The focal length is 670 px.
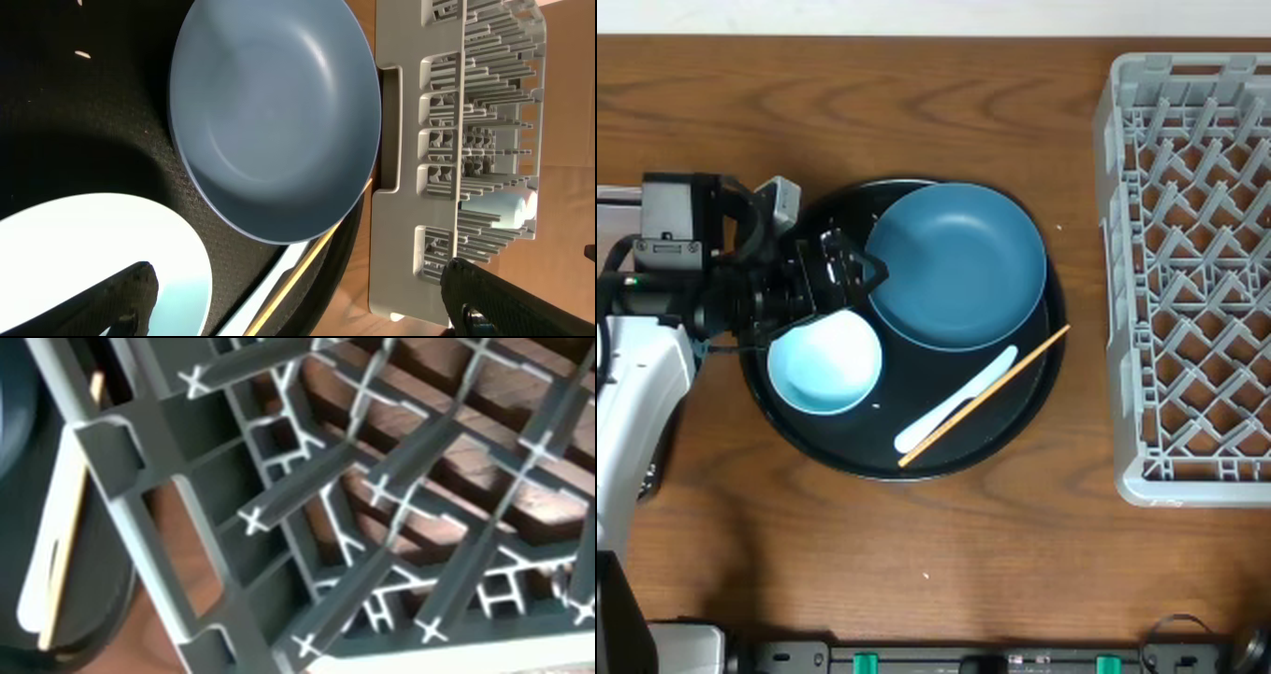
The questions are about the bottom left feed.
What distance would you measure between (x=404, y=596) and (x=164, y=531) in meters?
0.149

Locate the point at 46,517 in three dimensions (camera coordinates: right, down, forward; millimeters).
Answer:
(-157, 7, 434)

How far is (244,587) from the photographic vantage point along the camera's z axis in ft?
1.020

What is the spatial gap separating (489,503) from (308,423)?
9.3 cm

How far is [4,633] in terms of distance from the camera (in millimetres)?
516

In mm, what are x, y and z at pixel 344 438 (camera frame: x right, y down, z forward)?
(22, -30, 305)

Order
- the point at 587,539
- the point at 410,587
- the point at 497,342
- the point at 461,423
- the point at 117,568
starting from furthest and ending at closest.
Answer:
the point at 117,568 > the point at 410,587 > the point at 461,423 > the point at 497,342 > the point at 587,539

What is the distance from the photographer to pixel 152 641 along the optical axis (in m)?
0.448

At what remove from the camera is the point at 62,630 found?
0.478 metres

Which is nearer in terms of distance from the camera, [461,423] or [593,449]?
[593,449]

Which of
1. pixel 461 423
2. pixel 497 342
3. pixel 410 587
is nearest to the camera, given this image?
pixel 497 342

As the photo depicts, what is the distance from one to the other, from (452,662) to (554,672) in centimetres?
5.8

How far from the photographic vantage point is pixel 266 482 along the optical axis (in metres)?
0.331

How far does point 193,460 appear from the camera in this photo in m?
0.301

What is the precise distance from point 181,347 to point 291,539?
0.106 m

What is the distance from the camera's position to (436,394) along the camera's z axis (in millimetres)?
289

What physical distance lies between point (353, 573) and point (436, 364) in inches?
3.87

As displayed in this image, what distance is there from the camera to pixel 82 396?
0.847 ft

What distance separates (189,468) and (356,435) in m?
0.075

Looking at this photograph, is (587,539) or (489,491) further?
(489,491)

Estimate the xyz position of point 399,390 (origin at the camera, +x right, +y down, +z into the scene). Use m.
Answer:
(0.045, -0.050, 0.284)

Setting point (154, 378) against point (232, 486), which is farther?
point (232, 486)

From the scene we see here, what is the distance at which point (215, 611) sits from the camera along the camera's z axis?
29.5cm
